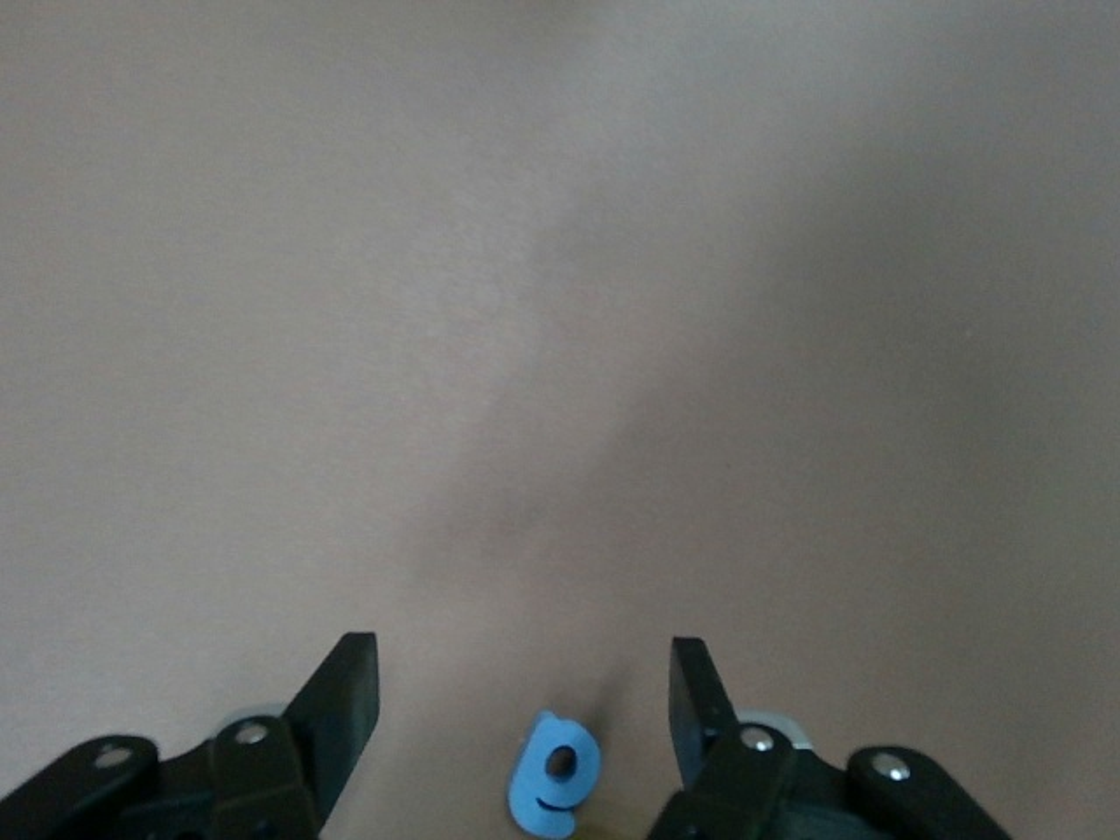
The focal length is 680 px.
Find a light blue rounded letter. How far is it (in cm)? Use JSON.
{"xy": [553, 791], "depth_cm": 20.4}
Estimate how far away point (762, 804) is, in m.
0.091
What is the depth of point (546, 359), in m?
0.225
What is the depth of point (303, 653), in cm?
20.3
